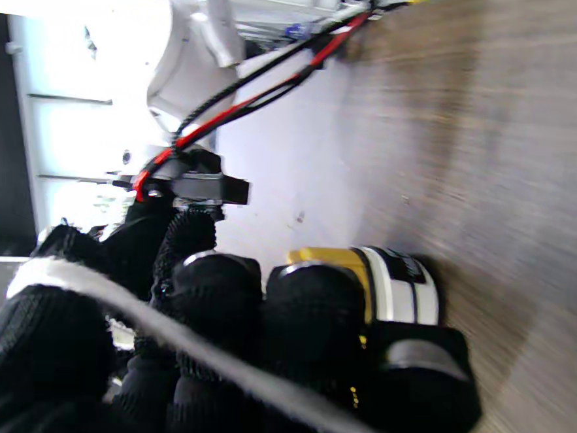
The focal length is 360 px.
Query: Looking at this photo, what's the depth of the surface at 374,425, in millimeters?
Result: About 86 millimeters from the camera.
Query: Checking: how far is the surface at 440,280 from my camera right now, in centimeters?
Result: Roughly 19.5 centimeters.
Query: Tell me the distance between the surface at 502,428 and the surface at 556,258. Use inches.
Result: I'd say 2.8 inches.
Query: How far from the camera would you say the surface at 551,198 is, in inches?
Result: About 5.9 inches from the camera.
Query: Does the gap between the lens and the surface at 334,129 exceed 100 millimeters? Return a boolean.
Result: True
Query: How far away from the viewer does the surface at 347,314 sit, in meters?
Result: I'd estimate 0.091 meters.
